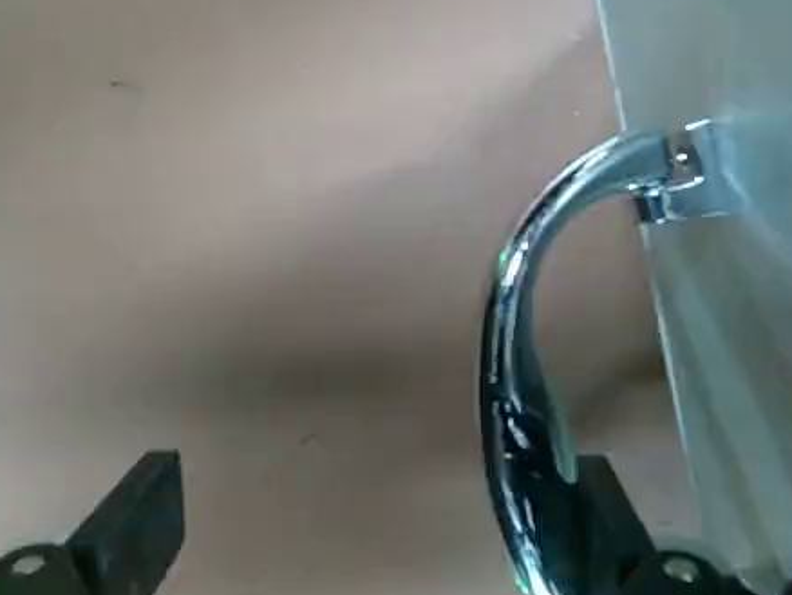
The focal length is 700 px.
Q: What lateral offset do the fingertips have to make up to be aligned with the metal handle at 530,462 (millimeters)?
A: right by 33
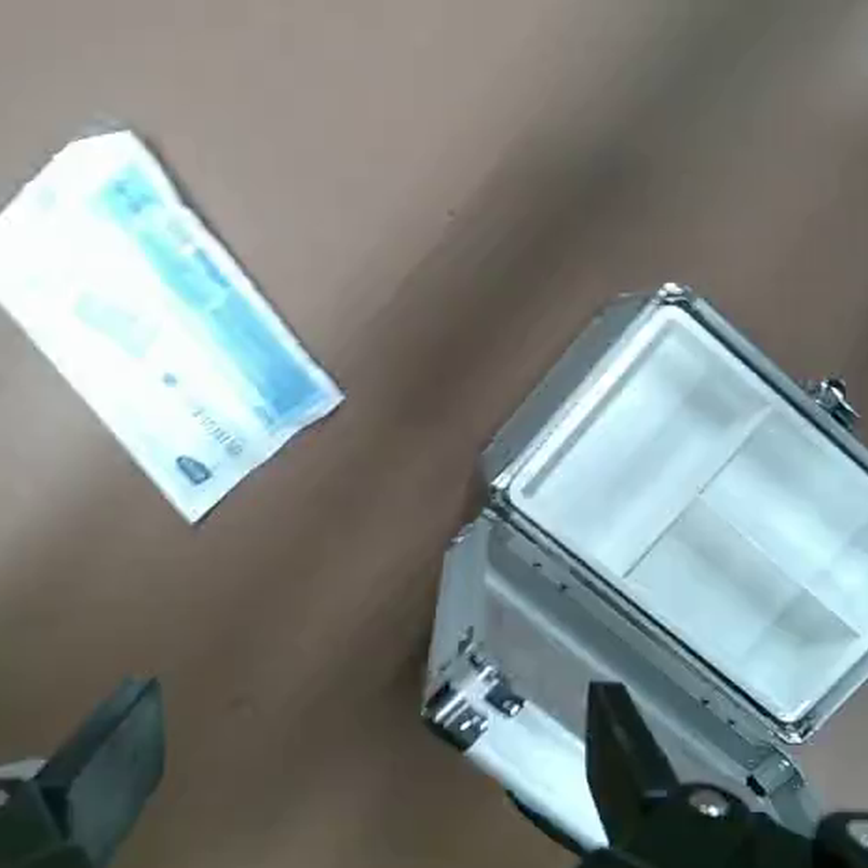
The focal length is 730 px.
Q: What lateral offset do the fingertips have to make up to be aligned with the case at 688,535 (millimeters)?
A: right by 174
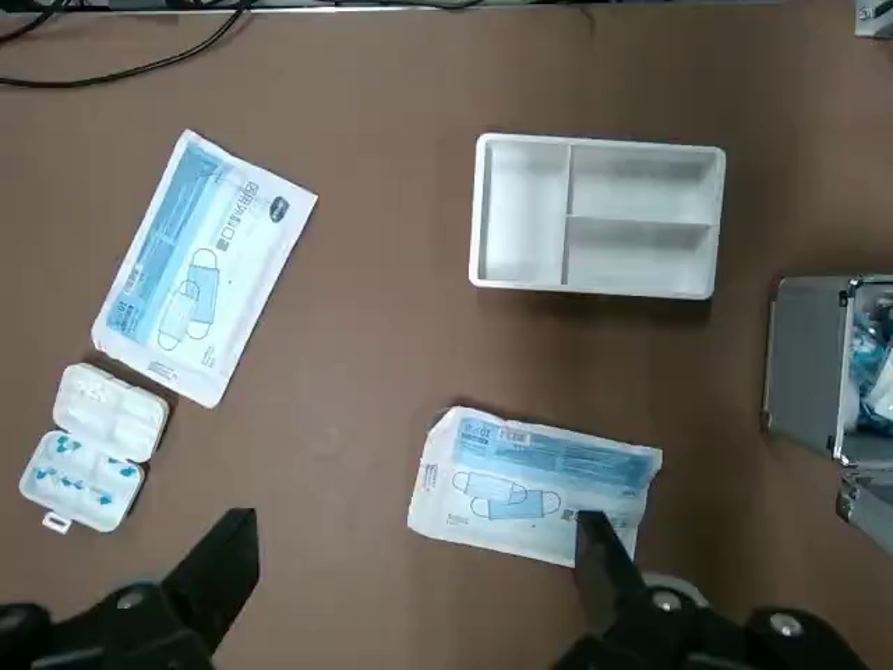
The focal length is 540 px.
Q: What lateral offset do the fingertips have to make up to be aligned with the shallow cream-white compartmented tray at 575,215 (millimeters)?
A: right by 128
